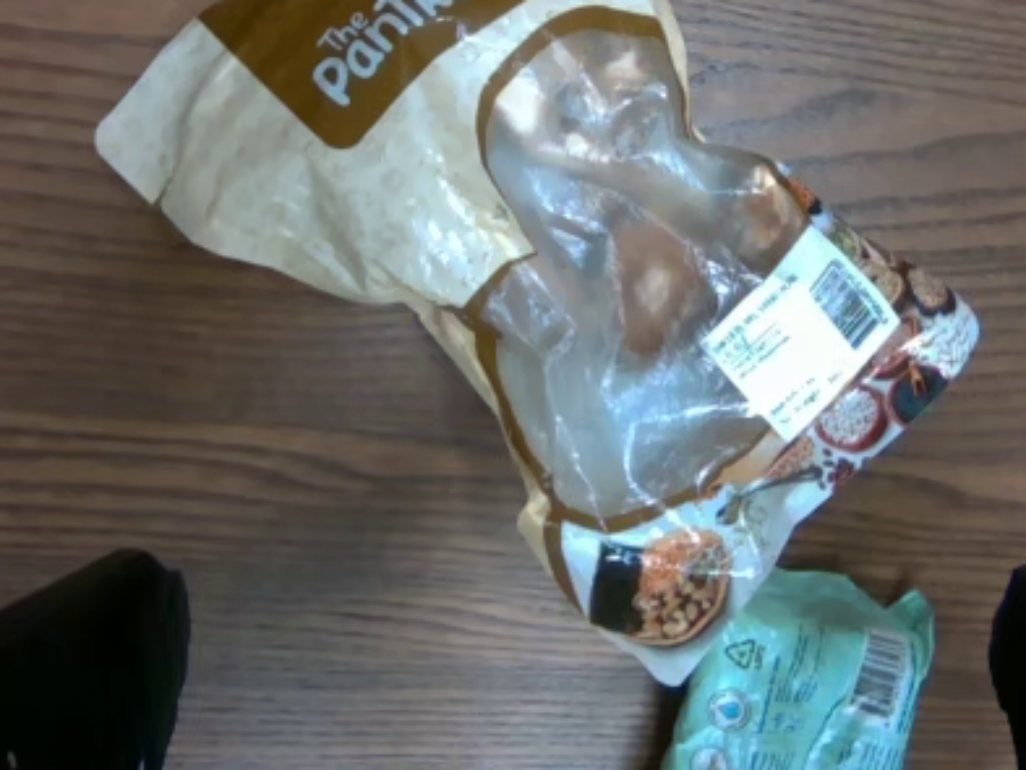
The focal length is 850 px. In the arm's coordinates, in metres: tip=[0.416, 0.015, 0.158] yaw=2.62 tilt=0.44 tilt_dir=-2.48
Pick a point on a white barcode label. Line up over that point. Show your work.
White barcode label: pixel (815, 322)
Spot straight below the gripper: (490, 405)
Error right in the picture ≈ 0.088 m
Error up in the picture ≈ 0.022 m
Picture right, in the arm's axes = (cos(yaw), sin(yaw)) = (cos(2.62), sin(2.62)) = (-0.867, 0.498)
Picture up, in the arm's axes = (-sin(yaw), cos(yaw)) = (-0.498, -0.867)
Move = error right · picture right + error up · picture up = 0.088 · (-0.867, 0.498) + 0.022 · (-0.498, -0.867) = (-0.087, 0.025) m
New position = tip + move = (0.416, 0.015) + (-0.087, 0.025) = (0.329, 0.040) m
Distance to move = √((-0.087)² + 0.025²) = 0.091 m
Lined up to begin with (within 0.02 m)? 0.091 ≥ 0.02, so no
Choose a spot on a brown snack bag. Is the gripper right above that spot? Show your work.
Brown snack bag: pixel (403, 129)
Spot straight below the gripper: (490, 405)
Error right in the picture ≈ -0.022 m
Error up in the picture ≈ 0.068 m
Picture right, in the arm's axes = (cos(yaw), sin(yaw)) = (cos(2.62), sin(2.62)) = (-0.867, 0.498)
Picture up, in the arm's axes = (-sin(yaw), cos(yaw)) = (-0.498, -0.867)
Move = error right · picture right + error up · picture up = -0.022 · (-0.867, 0.498) + 0.068 · (-0.498, -0.867) = (-0.015, -0.070) m
New position = tip + move = (0.416, 0.015) + (-0.015, -0.070) = (0.401, -0.055) m
Distance to move = √((-0.015)² + (-0.070)²) = 0.072 m
Lined up (within 0.02 m)? 0.072 ≥ 0.02, so no
